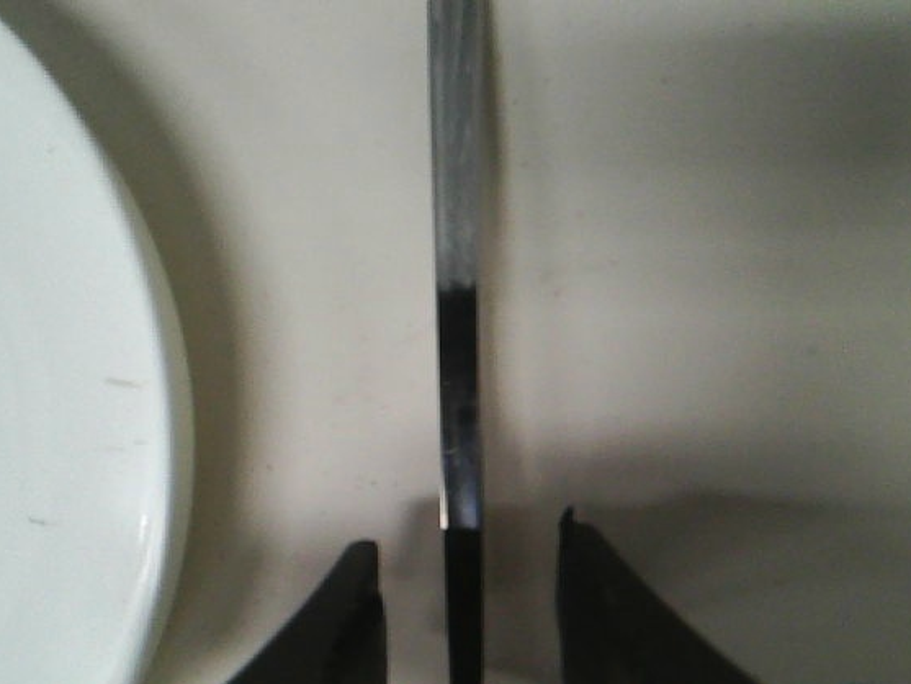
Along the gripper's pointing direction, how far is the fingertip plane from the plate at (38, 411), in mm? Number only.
37
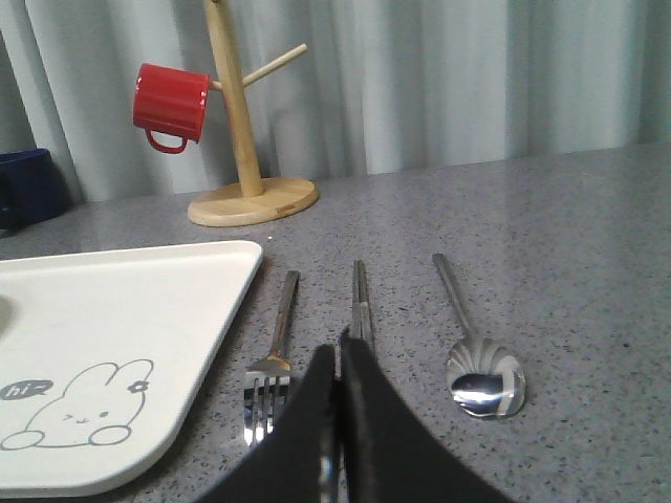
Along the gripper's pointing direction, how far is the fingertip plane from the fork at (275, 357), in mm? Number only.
143
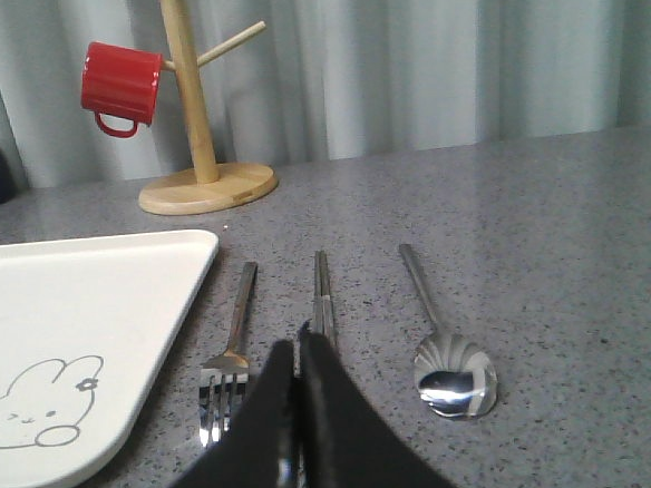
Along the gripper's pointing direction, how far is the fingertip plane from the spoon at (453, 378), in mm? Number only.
114
